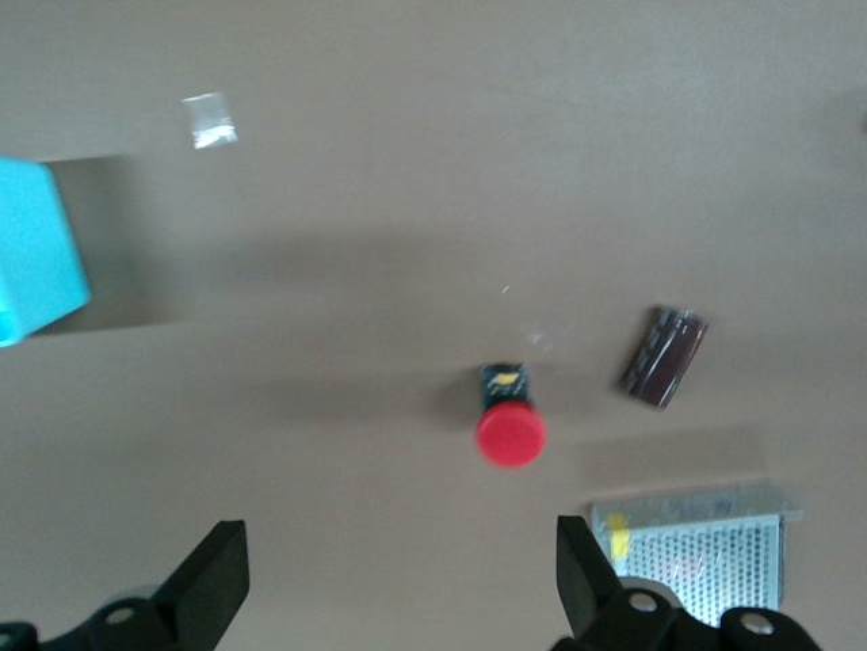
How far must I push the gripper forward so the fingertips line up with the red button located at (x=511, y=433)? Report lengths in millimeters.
127
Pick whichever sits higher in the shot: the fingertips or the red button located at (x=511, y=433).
The red button located at (x=511, y=433)
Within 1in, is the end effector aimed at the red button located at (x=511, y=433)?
No
